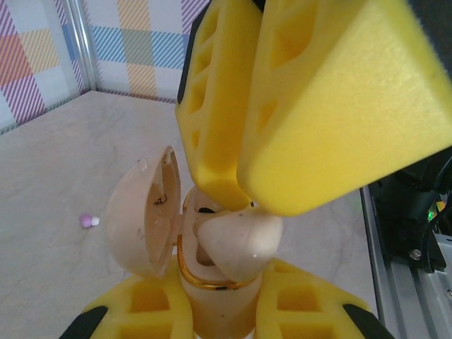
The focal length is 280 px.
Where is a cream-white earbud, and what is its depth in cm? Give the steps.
Position in the image: (241, 240)
Edges: (227, 213), (265, 265)
Size in pixels = √((265 - 227)² + (265 - 213)²) = 64 px
Real size ≈ 1.5 cm
Depth = focal length · real size / size in pixels = 280 · 1.5 / 64 = 6.6 cm
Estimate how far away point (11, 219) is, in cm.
38.3
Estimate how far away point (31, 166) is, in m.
0.487
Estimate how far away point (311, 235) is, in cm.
37.9
